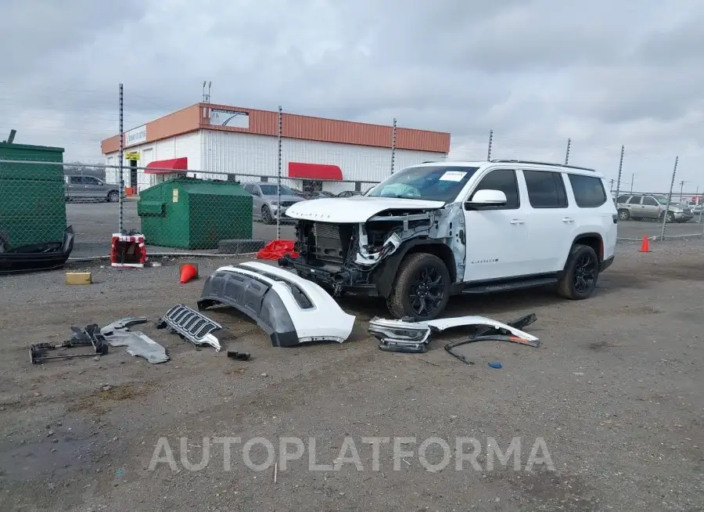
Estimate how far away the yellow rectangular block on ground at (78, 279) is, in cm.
787.5
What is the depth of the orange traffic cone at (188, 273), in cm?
844.5
